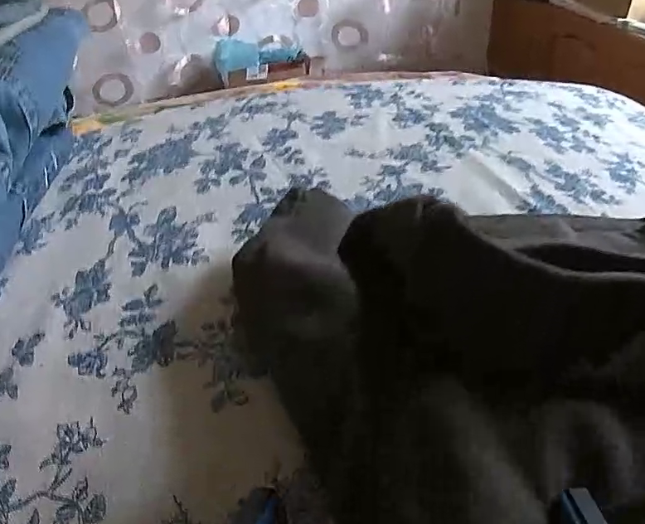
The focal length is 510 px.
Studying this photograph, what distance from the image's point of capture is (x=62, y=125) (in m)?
0.294

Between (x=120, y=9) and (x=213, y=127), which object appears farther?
(x=120, y=9)

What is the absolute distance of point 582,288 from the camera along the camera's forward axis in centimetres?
11.6

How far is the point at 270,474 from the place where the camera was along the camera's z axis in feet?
0.417

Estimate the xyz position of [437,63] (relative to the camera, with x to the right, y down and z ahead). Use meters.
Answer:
(0.433, -0.842, 1.987)

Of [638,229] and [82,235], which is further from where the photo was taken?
[82,235]

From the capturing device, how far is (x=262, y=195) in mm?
257

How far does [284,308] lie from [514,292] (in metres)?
0.066

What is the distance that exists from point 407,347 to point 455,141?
21.8 centimetres

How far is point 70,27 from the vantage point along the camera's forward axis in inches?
11.25

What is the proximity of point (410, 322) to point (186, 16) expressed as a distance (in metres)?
1.897

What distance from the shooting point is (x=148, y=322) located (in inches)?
7.17

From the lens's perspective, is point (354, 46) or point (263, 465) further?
point (354, 46)

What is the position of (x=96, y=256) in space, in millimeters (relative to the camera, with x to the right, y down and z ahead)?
(-105, -7, 222)

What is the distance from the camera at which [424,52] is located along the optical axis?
1.947 m

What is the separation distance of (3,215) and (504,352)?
0.217m

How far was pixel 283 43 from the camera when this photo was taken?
72.65 inches

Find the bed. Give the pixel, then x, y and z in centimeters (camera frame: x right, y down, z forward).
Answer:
(113, 413), at (-6.7, 4.3, 14.7)
